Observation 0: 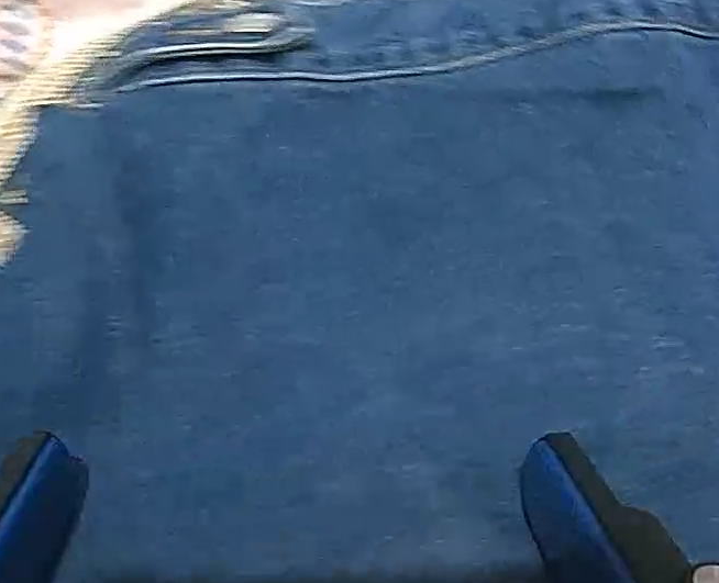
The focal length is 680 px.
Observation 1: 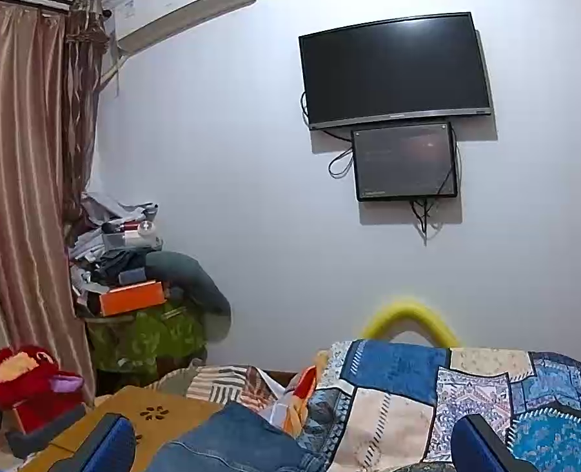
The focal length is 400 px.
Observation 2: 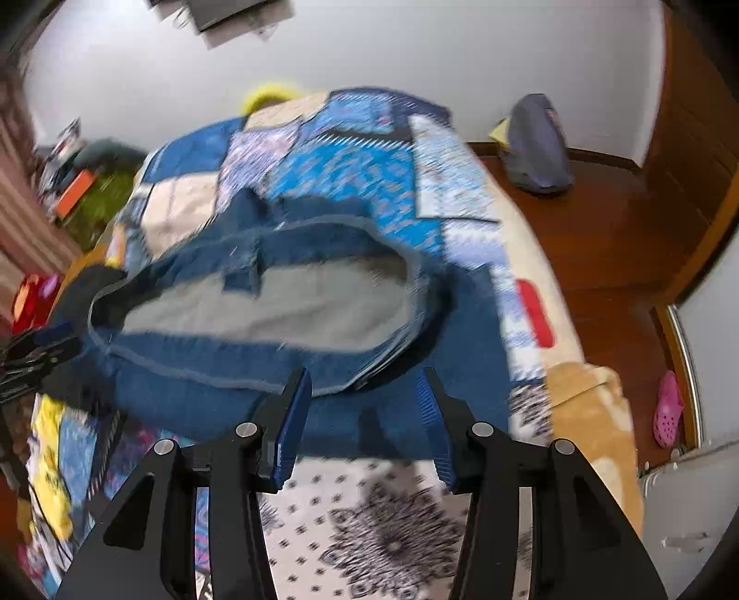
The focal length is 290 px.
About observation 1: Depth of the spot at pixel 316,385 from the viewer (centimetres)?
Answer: 74.7 centimeters
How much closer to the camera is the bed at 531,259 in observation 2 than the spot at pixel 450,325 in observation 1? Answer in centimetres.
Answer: 112.9 centimeters
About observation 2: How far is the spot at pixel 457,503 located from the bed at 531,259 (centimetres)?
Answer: 32.1 centimeters
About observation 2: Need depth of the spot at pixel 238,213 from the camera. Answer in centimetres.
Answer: 31.9 centimeters
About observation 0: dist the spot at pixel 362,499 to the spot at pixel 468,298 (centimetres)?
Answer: 5.4 centimeters
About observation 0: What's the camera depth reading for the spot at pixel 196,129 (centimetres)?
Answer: 17.4 centimeters
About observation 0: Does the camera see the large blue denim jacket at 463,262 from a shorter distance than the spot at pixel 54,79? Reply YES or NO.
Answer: YES
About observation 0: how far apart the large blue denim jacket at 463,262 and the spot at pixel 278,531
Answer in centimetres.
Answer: 7.6 centimeters
